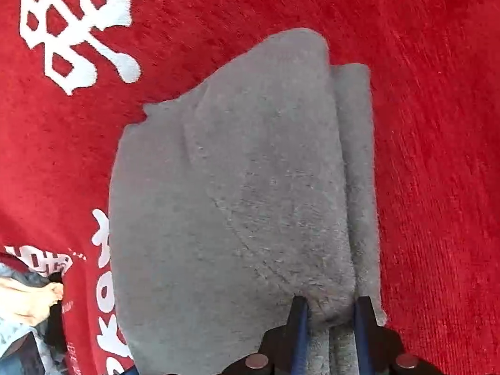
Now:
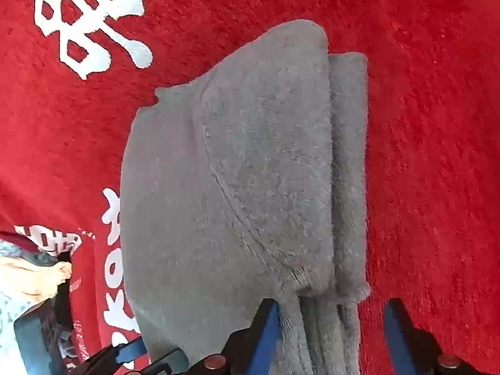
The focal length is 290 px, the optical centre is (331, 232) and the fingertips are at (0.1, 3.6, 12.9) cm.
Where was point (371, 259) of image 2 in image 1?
[385, 286]
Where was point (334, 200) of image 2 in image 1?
[348, 227]
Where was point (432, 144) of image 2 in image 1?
[441, 161]
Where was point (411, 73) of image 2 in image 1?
[415, 85]
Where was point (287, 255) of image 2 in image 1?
[310, 286]
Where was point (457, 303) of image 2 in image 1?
[474, 326]
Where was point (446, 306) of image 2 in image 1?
[463, 331]
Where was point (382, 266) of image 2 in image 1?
[396, 292]
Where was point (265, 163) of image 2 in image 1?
[271, 188]
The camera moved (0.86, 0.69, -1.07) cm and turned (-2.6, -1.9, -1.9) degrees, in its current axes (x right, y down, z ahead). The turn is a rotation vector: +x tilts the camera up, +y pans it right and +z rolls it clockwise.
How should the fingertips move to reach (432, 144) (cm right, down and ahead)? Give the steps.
In image 1: (441, 161)
Lens distortion: significant, but it mostly cancels in the depth
Corrected for the turn = (441, 161) rotated by (2.6, 1.9, 1.9) degrees = (456, 150)
Parallax in x = 456 − 432 = 24 px
Pixels from centre = 456 − 331 = 125 px
Depth = (focal length × move right − pixels from centre × move ahead) / parallax = (290 × 0.86 − 125 × (-1.07)) / 24 = (249.4 − (-133.75)) / 24 = 383.15 / 24 = 16.0 cm
Right of the camera ≈ 6.0 cm
Down from the camera ≈ -5.3 cm
Offset = (right, down, depth) − fingertips = (6.0, -5.3, 16.0) − (0.1, 3.6, 12.9) = (5.9, -8.9, 3.1) cm
If I closed now, would that point be between the fingertips? no
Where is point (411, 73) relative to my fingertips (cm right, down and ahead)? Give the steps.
In image 1: (415, 85)
Lens distortion: significant, but it mostly cancels in the depth
Corrected for the turn = (415, 85) rotated by (2.6, 1.9, 1.9) degrees = (433, 70)
Parallax in x = 433 − 411 = 22 px
Pixels from centre = 433 − 331 = 102 px
Depth = (focal length × move right − pixels from centre × move ahead) / parallax = (290 × 0.86 − 102 × (-1.07)) / 22 = (249.4 − (-109.14)) / 22 = 358.54 / 22 = 16.3 cm
Right of the camera ≈ 5.2 cm
Down from the camera ≈ -10.4 cm
Offset = (right, down, depth) − fingertips = (5.2, -10.4, 16.3) − (0.1, 3.6, 12.9) = (5.1, -14.0, 3.4) cm
If I closed now, would that point be between the fingertips? no
